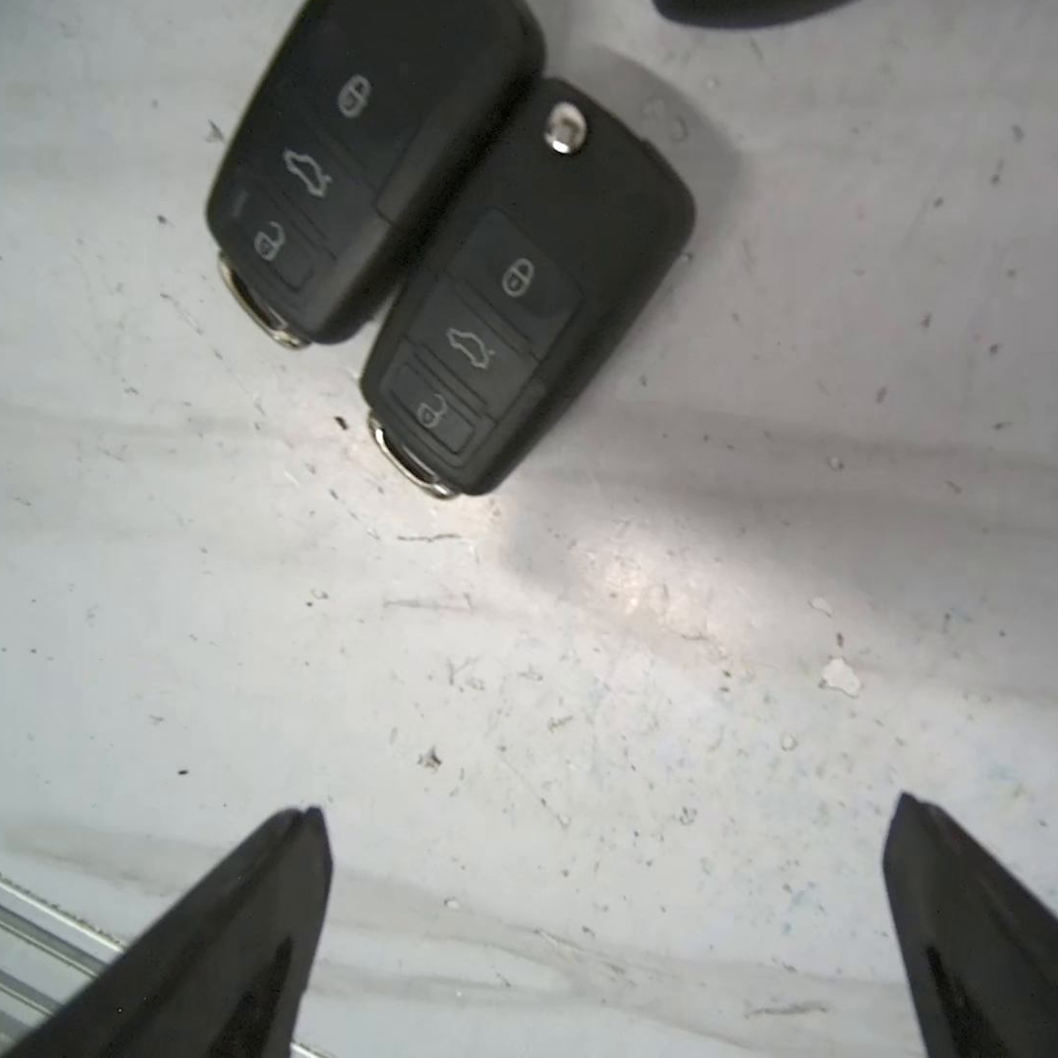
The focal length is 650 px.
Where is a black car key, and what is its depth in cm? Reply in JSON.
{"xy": [408, 57], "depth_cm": 9.8}
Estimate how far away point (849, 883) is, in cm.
14.6
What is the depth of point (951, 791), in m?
0.14
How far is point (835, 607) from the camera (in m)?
0.13
